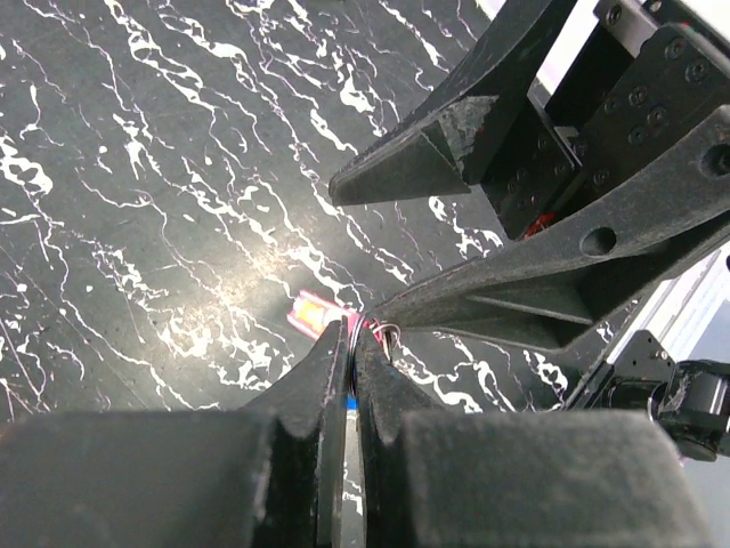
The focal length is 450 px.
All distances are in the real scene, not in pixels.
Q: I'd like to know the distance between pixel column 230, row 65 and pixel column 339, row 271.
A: About 0.235 m, straight-line.
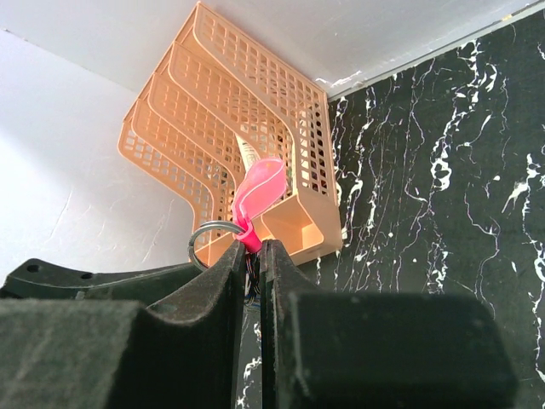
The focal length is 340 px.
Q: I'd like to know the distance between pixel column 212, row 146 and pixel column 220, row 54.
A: About 0.185 m, straight-line.
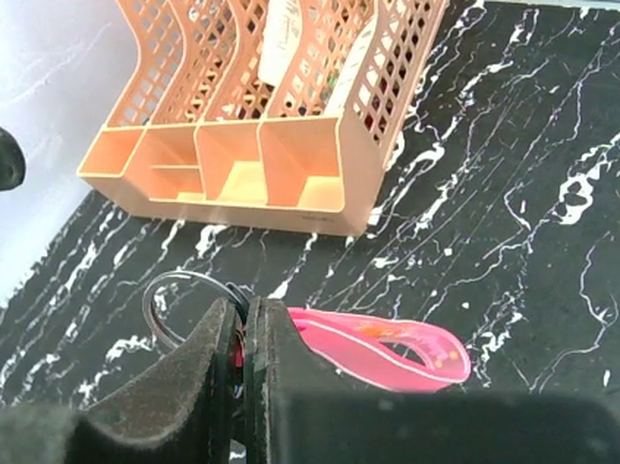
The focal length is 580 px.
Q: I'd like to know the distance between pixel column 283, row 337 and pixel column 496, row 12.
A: About 0.545 m, straight-line.
